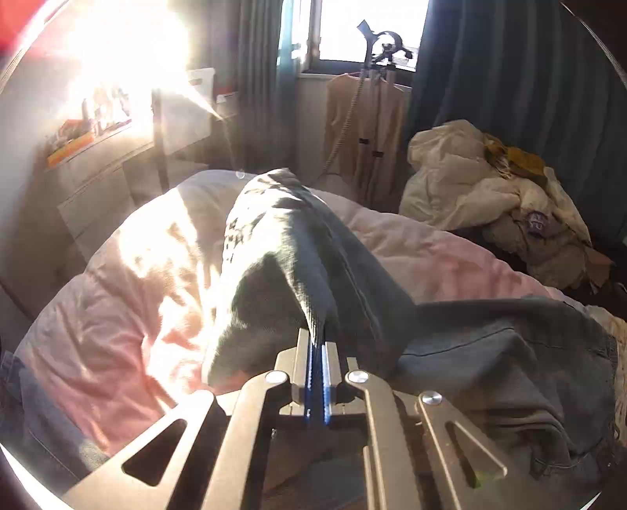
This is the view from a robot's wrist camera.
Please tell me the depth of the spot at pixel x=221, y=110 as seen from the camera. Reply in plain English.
Its depth is about 42.4 in.
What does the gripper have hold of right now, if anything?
a piece of blue-grey denim clothing
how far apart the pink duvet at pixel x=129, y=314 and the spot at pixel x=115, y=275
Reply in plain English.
Somewhere around 2.5 in.
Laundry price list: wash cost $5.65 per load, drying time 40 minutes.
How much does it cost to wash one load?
Washing one load costs $5.65.
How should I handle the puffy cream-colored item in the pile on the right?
lift it gently, without snagging the fabric
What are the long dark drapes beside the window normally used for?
blocking light and giving privacy
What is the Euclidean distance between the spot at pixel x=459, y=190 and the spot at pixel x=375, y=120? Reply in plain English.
About 20.1 in, straight-line.
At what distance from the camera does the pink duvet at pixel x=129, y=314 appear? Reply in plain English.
The depth is 7.8 in.
